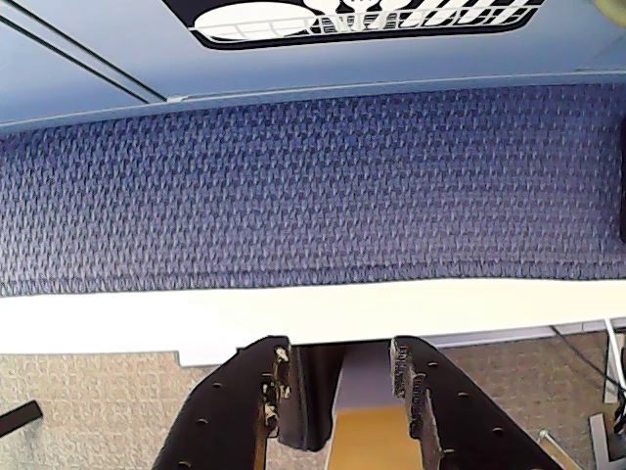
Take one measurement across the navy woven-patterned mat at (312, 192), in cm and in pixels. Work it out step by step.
Real span ≈ 7.8 cm
Opposite edges: (310, 102), (315, 283)
Apparent span = √((315 − 310)² + (283 − 102)²) = 181 px
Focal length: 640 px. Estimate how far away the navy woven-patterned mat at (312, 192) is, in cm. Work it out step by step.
Distance = focal length × real span ÷ apparent span = 640 × 7.8 ÷ 181 = 27.6 cm
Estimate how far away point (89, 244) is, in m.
0.283
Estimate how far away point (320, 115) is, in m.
0.275
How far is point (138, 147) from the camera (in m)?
0.280
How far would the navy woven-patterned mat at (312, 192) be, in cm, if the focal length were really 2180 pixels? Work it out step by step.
Distance = focal length × real span ÷ apparent span = 2180 × 7.8 ÷ 181 = 93.9 cm
